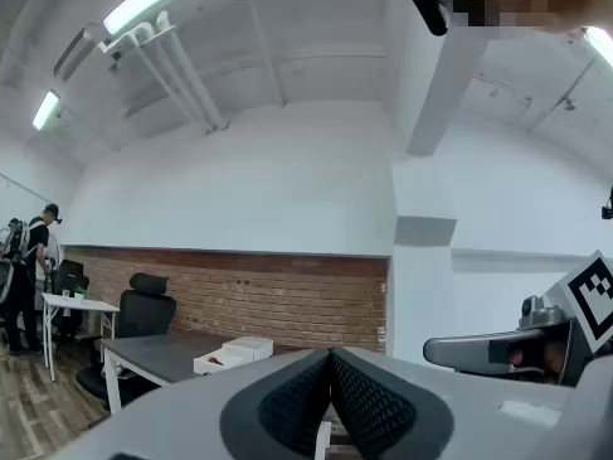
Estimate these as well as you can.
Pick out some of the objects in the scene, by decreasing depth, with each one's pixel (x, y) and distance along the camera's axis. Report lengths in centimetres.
white box: [251, 348]; 95.8 cm
white box: [202, 366]; 62.4 cm

